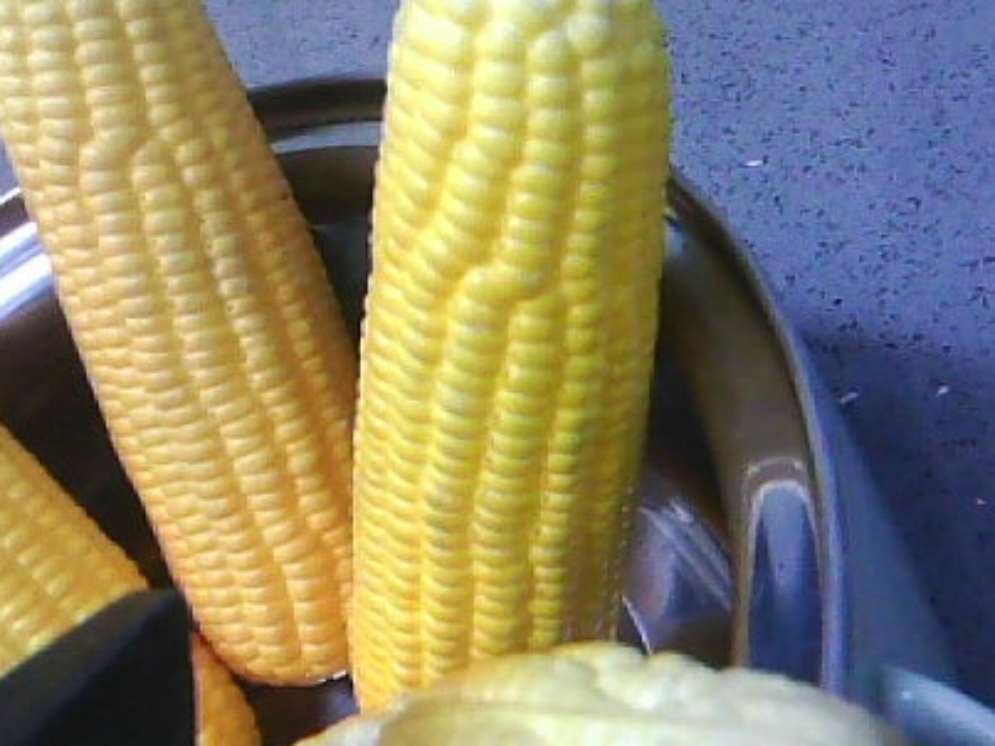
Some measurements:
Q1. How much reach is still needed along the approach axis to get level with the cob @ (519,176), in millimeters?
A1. 66 mm.

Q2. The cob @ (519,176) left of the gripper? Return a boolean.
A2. True

